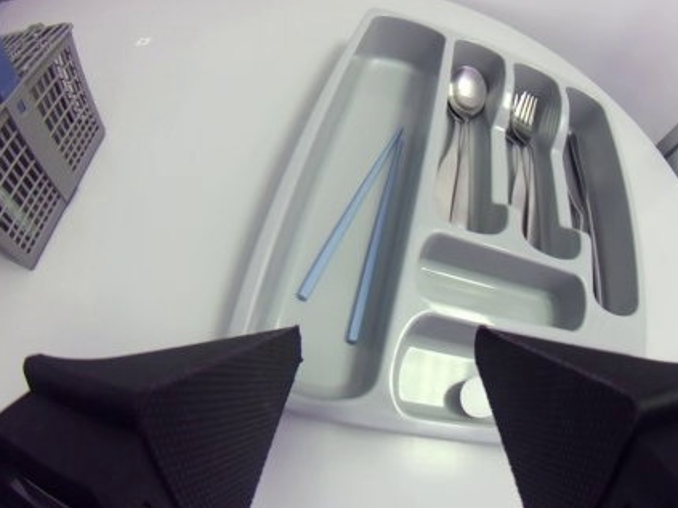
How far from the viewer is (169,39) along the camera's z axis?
0.346 m

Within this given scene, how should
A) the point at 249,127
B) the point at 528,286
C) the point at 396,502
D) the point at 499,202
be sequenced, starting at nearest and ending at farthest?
the point at 396,502 < the point at 528,286 < the point at 499,202 < the point at 249,127

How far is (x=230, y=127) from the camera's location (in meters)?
0.292

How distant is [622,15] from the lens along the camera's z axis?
15.34 inches

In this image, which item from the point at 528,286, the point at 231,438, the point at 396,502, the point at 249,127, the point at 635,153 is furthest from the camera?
the point at 635,153

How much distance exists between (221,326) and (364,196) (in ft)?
0.459

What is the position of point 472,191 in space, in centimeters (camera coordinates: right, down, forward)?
(10.9, -5.2, 28.4)

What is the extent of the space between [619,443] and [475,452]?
19.2cm

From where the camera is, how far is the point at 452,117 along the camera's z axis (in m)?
0.324

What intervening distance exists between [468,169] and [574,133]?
0.177m

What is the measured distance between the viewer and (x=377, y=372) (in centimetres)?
18.7

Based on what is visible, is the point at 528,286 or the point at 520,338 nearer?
the point at 520,338

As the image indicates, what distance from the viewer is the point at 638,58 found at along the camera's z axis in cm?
44.9

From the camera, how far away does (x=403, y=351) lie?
8.61 inches

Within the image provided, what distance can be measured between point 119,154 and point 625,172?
1.522 feet

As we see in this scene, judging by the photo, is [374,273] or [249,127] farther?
[249,127]

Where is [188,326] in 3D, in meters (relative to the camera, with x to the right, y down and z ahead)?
(-0.098, 0.046, 0.218)

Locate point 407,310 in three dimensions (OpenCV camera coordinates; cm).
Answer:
(3.7, 3.1, 19.7)

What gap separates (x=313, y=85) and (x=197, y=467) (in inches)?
13.23

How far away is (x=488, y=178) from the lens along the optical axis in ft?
0.898

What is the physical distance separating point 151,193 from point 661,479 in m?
0.308

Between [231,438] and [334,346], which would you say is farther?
[334,346]

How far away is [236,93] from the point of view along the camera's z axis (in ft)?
1.023
